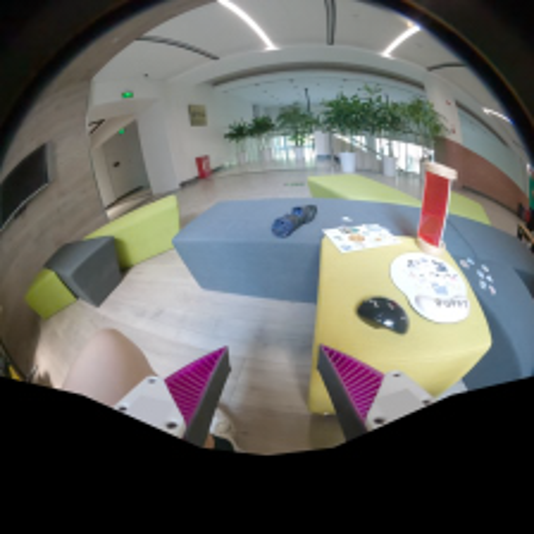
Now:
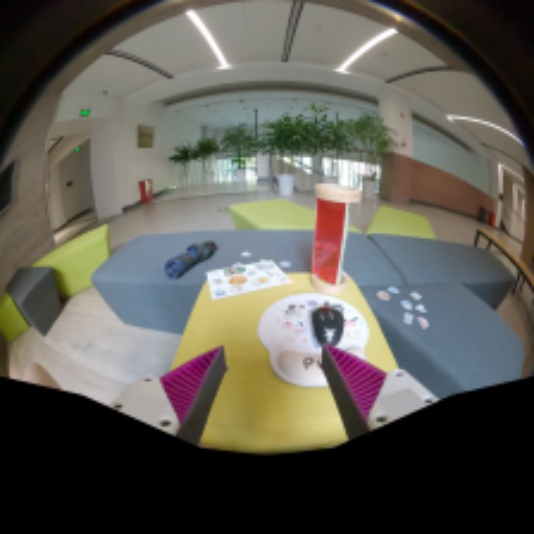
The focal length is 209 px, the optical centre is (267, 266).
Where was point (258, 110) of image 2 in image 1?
[308, 90]
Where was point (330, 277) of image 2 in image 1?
[434, 241]
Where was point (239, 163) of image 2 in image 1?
[296, 140]
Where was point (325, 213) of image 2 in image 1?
[432, 185]
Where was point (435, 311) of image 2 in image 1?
[498, 283]
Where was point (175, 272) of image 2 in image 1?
[285, 231]
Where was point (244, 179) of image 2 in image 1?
[302, 157]
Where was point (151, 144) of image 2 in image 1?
[204, 122]
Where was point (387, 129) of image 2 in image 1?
[438, 115]
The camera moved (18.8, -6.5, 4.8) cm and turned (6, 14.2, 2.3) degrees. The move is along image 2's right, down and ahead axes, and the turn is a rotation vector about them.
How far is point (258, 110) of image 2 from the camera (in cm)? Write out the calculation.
In image 1: (308, 90)
Lens distortion: too large to triangulate
Depth by eye ≈ 562.1 cm
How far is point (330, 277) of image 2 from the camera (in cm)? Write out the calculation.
In image 1: (434, 241)
Lens distortion: too large to triangulate
Depth by eye ≈ 50.2 cm
